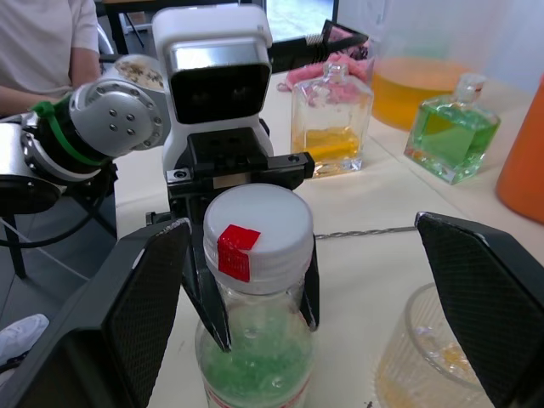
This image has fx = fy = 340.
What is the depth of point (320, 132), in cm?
42.2
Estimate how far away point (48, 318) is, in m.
1.11
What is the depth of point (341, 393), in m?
0.25
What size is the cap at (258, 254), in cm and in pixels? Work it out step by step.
True size: about 3.7 cm
Edge pixels: (258, 184), (258, 294)
Apparent size = 294 - 184 = 110 px
